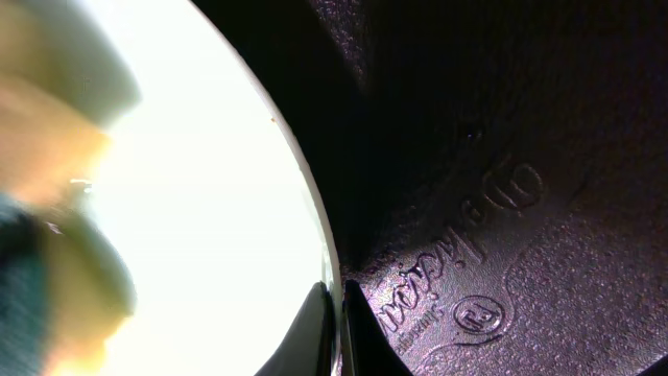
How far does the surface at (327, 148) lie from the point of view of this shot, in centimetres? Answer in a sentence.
The surface at (327, 148) has a depth from the camera of 9.1 cm.
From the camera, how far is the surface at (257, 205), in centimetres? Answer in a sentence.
The depth of the surface at (257, 205) is 9.9 cm.
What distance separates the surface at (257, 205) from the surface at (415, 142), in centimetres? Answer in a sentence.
The 3D distance between the surface at (257, 205) and the surface at (415, 142) comes to 4.8 cm.
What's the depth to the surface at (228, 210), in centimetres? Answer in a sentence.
Seen from the camera, the surface at (228, 210) lies at a depth of 10.2 cm.
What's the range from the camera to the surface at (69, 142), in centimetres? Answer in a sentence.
Seen from the camera, the surface at (69, 142) lies at a depth of 10.5 cm.
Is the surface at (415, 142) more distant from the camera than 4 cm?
Yep
